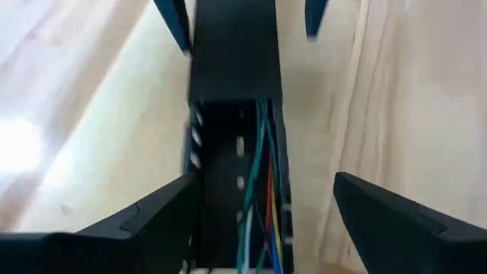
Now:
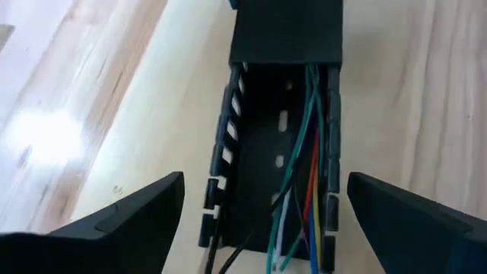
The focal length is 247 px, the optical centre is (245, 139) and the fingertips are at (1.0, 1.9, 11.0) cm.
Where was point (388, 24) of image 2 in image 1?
[320, 67]
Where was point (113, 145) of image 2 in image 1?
[68, 161]
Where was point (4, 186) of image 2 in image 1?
out of view
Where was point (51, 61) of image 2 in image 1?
[11, 73]
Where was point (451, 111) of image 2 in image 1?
[366, 147]
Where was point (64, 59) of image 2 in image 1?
[22, 76]
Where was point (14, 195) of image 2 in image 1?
out of view
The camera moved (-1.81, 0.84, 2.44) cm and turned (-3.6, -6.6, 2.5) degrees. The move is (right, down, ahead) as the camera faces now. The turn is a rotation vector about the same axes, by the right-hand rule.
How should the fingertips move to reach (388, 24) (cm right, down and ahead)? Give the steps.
Same point in image 1: (320, 67)
Lens distortion: small
Without the rotation = (320, 67) rotated by (3.6, 6.6, -2.5) degrees = (351, 42)
Shift in x = 351 - 388 = -37 px
Pixels from centre = 351 - 245 = 106 px
Depth = (focal length × move right - pixels from centre × move ahead) / shift = (247 × (-1.81) - 106 × 2.44) / (-37) = (-447.07 - 258.64) / (-37) = -705.71 / (-37) = 19.1 cm
Right of the camera ≈ 11.2 cm
Down from the camera ≈ -9.0 cm
From the fingertips = (right, down, depth) - fingertips = (11.2, -9.0, 19.1) - (1.0, 1.9, 11.0) = (10.2, -10.9, 8.1) cm
Between the fingers? no
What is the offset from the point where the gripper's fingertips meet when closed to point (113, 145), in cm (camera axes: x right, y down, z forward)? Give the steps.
Same point in image 1: (68, 161)
Lens distortion: small
Without the rotation = (68, 161) rotated by (3.6, 6.6, -2.5) degrees = (109, 151)
Shift in y = 151 - 145 = 6 px, too small to triangulate
Estimated depth ≈ 19.9 cm
Right of the camera = (x - centre x) × depth / focal length = (113 - 245) × 19.9 / 247 = -10.6 cm
Down from the camera = (y - centre y) × depth / focal length = (145 - 139) × 19.9 / 247 = 0.5 cm
From the fingertips = (right, down, depth) - fingertips = (-10.6, 0.5, 19.9) - (1.0, 1.9, 11.0) = (-11.6, -1.4, 8.9) cm
Between the fingers? no
